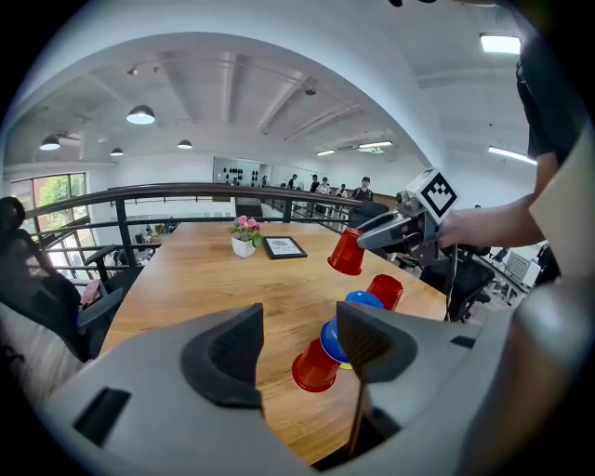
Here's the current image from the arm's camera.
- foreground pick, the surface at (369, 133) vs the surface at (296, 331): the surface at (296, 331)
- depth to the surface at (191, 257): 17 in
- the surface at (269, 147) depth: 200 in
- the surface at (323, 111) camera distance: 126 in
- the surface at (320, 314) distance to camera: 12 in
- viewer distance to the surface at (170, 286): 11 in
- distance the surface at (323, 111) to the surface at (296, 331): 191 in
